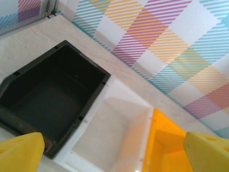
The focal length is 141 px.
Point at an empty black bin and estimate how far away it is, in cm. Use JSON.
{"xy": [83, 57], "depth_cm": 29.0}
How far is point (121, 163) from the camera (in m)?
0.275
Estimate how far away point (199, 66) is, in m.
0.436
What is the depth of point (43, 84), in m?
0.297
